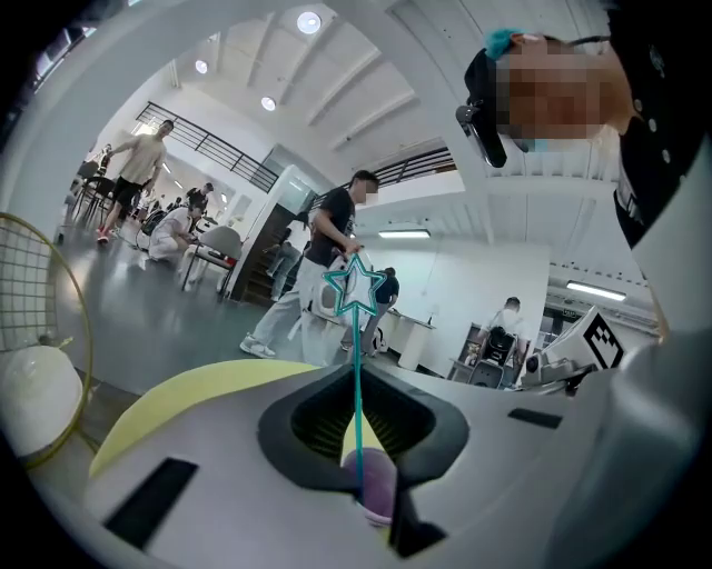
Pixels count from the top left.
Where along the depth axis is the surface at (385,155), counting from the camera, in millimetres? The depth is 4990 millimetres.
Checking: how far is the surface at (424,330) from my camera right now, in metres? It's roughly 2.254 metres from the lens.
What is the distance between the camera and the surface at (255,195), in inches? Estimated at 178.8 inches.
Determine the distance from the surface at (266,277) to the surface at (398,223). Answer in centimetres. Just about 271.8 centimetres.
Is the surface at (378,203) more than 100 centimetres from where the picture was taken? yes
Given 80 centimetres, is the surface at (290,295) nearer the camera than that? no
